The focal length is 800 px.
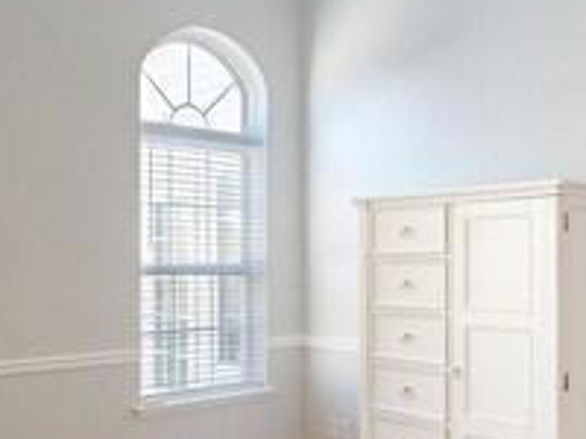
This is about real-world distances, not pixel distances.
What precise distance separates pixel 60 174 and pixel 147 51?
0.81 meters

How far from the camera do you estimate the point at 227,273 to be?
458 cm

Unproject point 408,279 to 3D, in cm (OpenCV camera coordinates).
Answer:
(52, 28, 358)

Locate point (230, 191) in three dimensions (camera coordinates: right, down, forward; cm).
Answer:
(-36, -15, 464)

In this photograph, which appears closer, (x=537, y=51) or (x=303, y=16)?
(x=537, y=51)

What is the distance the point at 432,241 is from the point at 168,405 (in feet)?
5.43

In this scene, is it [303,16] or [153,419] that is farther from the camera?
[303,16]

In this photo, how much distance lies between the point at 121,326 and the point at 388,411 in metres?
1.38

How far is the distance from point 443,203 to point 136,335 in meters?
1.70

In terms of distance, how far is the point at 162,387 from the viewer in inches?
168

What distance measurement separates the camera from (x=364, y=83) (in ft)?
14.8

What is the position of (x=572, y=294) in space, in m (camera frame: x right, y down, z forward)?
(1.08, 0.29, 3.07)

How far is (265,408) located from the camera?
4.59 meters

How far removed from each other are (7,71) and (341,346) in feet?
7.43

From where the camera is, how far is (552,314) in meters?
3.01

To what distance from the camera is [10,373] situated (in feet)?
11.9

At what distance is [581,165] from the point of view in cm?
354

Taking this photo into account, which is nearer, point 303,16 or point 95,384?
point 95,384

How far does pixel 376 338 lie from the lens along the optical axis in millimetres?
3732

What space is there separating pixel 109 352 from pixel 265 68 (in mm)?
1862

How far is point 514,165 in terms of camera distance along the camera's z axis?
3803mm
